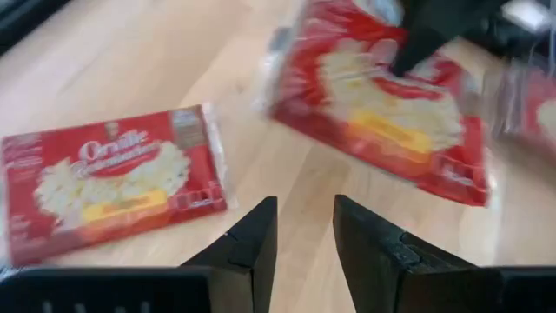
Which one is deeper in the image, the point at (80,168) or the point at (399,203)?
The point at (399,203)
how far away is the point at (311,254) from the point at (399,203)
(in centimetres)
11.1 centimetres
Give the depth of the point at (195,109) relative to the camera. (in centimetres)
27.0 centimetres
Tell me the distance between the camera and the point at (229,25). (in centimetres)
32.3 centimetres
